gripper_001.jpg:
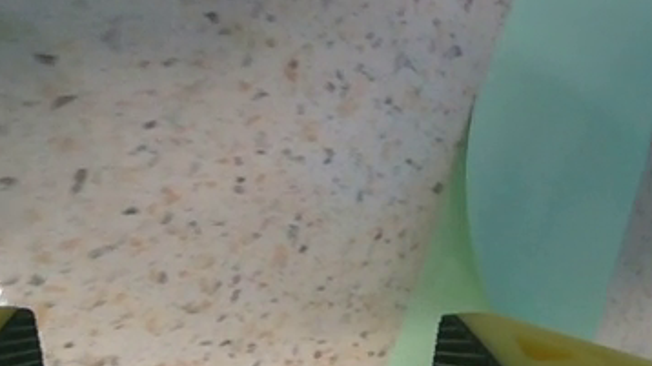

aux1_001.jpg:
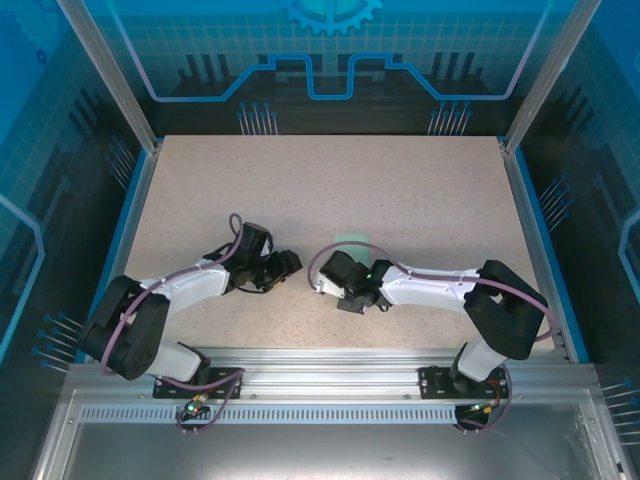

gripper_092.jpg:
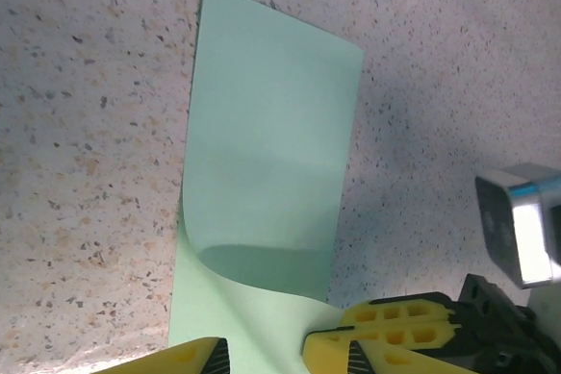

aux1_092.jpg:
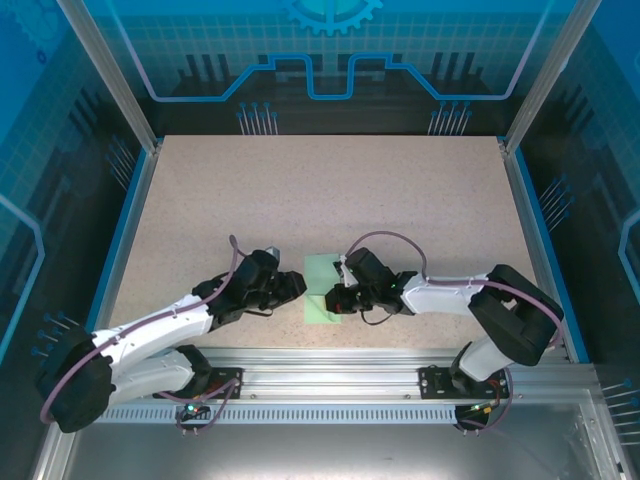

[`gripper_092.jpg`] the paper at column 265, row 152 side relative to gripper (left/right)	Left.
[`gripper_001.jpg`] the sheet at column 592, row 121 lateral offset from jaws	Right by 11.6 cm.
